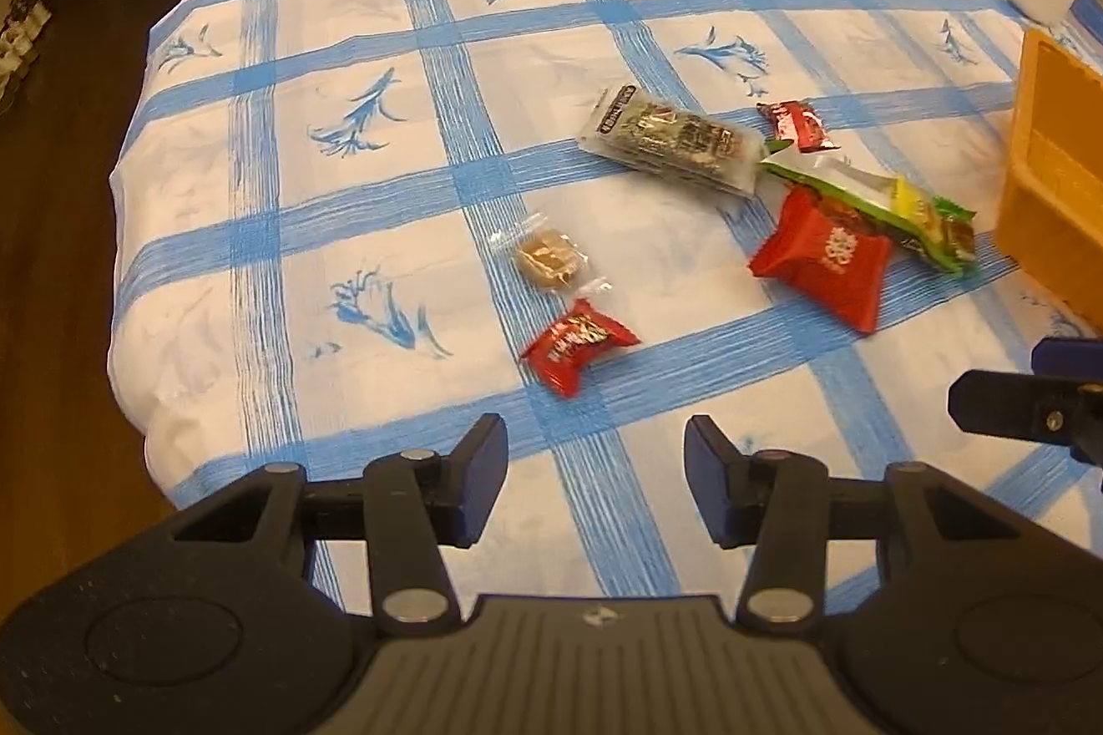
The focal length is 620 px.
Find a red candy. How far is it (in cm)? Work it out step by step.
Location: (584, 332)
Opposite edges: (543, 380), (611, 318)
Size in the image = √((611 − 543)² + (380 − 318)²) = 92 px
Real size ≈ 3.4 cm
Depth = focal length × real size ÷ size in the image = 620 × 3.4 ÷ 92 = 22.9 cm
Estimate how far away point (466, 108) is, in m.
0.310
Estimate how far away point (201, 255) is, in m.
0.244
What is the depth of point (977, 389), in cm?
16.3
